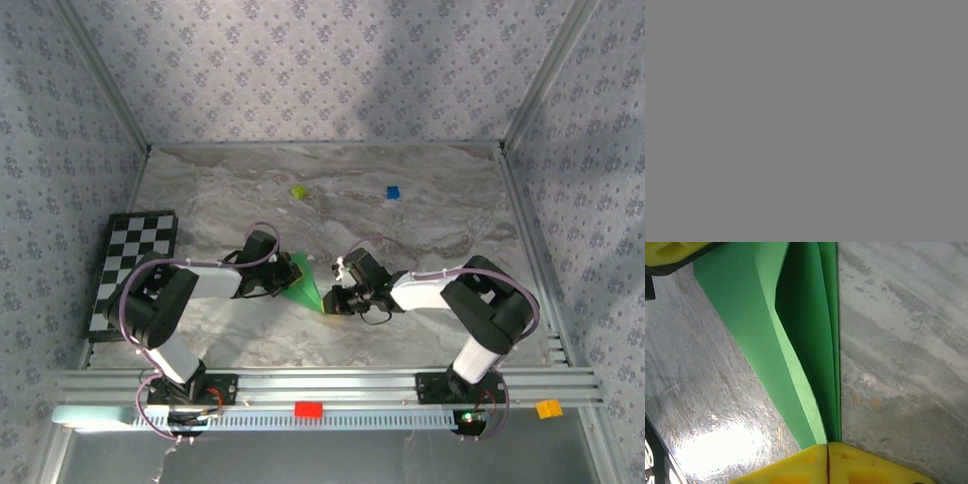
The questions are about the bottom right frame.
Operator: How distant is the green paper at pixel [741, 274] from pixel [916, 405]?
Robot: 9.3 cm
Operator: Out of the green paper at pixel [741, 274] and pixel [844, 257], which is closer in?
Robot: pixel [844, 257]
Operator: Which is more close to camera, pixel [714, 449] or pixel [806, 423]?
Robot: pixel [806, 423]
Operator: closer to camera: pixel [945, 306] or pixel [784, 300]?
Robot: pixel [945, 306]
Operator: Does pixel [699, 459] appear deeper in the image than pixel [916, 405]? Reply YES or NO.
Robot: YES
